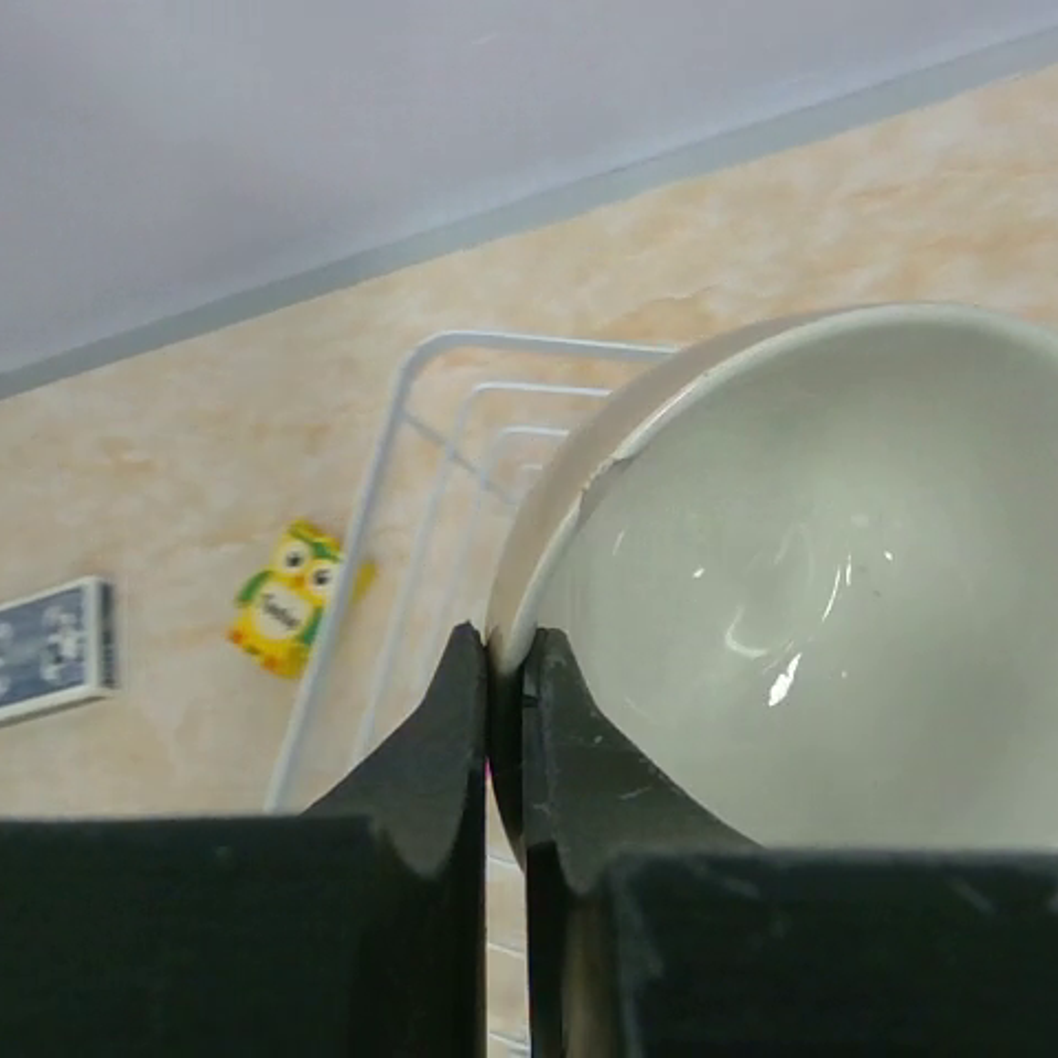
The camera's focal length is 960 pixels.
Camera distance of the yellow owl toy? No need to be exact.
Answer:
approximately 46 centimetres
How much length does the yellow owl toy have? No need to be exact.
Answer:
approximately 7 centimetres
